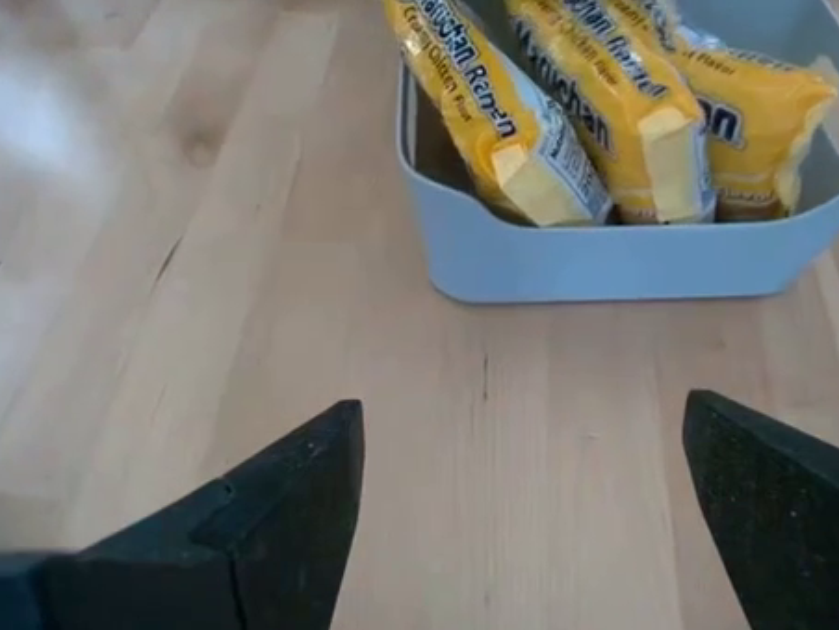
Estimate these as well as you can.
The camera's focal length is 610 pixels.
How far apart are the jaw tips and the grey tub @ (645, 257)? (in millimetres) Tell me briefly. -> The straight-line distance between the gripper tips and the grey tub @ (645, 257) is 161 millimetres.
